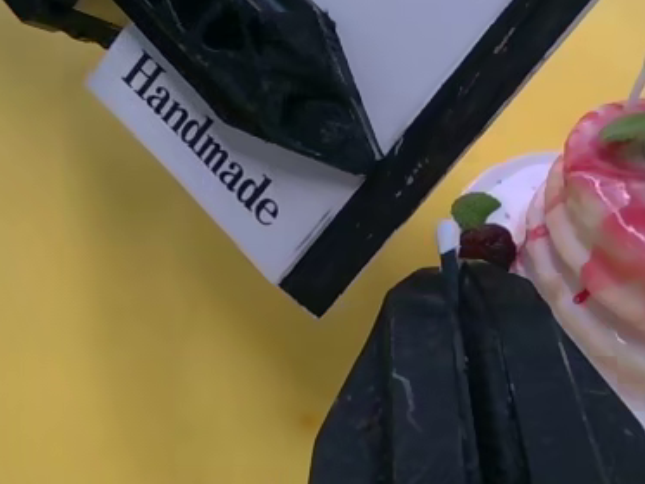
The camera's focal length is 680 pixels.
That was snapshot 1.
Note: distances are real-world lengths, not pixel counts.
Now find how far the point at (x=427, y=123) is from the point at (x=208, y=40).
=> 4.5 cm
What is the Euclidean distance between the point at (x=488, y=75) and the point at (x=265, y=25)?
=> 4.2 cm
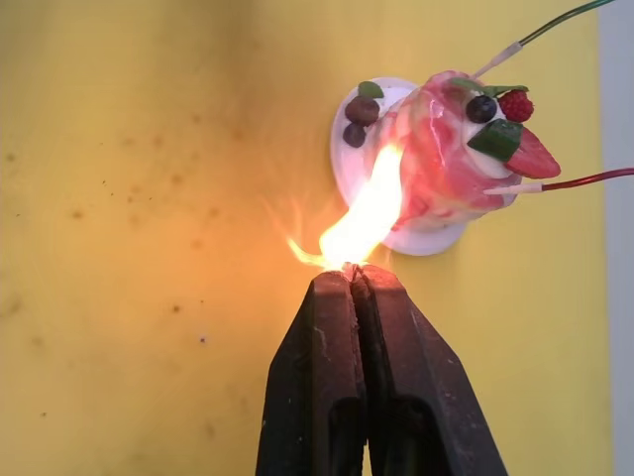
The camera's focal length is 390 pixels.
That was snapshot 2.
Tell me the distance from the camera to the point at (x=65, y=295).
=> 16.4 cm
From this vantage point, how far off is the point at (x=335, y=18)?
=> 25.9 cm
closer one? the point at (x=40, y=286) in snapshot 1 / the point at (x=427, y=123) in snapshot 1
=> The point at (x=427, y=123) in snapshot 1
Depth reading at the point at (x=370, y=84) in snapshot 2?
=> 24.9 cm
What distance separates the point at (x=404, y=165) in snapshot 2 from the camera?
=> 21.4 cm
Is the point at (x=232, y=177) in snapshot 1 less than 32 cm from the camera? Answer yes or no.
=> Yes
